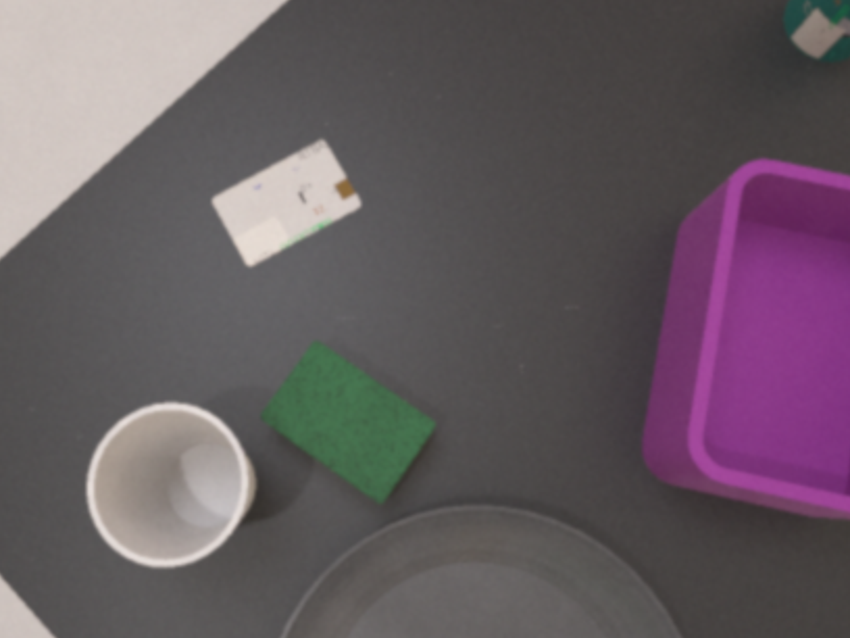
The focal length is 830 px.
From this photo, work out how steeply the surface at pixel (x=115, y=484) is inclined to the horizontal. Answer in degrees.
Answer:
83 deg.
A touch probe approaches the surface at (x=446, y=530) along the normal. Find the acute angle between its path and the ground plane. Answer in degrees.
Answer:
51 deg.
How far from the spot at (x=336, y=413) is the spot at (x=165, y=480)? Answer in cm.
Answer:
11.7 cm.
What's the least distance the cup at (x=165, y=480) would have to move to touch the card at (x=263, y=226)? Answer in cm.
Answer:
11.4 cm.
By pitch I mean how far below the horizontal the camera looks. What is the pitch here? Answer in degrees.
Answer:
78 deg.
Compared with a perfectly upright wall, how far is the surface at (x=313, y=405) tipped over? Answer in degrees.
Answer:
90 deg.
